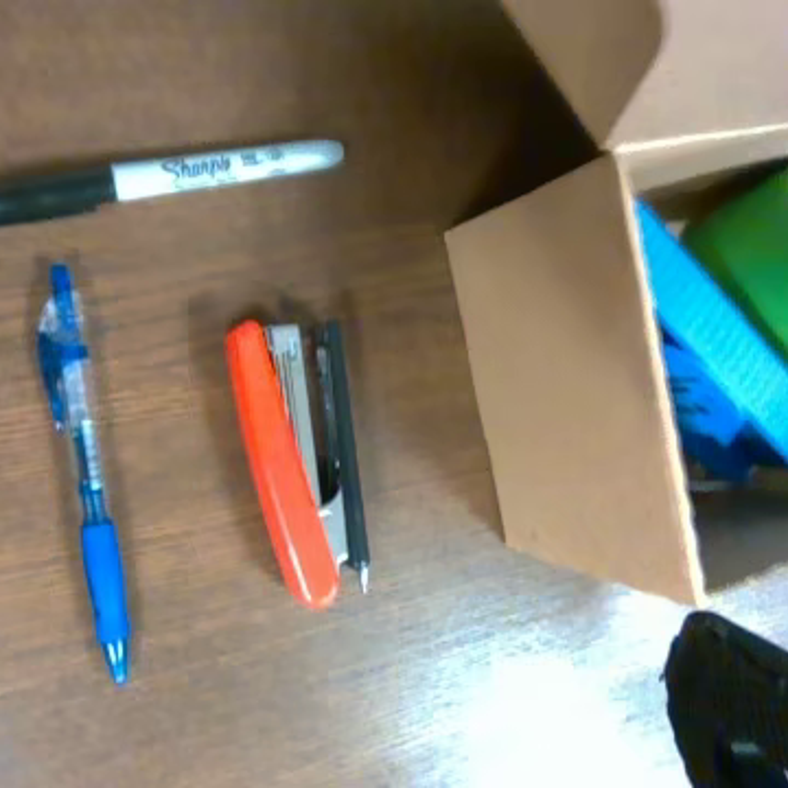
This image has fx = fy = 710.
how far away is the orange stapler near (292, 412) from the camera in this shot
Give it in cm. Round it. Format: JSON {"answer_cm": 26}
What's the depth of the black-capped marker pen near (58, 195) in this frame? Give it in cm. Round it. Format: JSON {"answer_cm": 24}
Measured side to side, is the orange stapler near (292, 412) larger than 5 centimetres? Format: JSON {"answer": false}
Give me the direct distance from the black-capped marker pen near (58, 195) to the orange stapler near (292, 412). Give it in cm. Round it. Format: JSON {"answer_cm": 11}
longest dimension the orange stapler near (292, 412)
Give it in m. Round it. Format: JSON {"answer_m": 0.10}
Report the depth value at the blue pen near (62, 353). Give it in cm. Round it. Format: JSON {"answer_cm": 24}
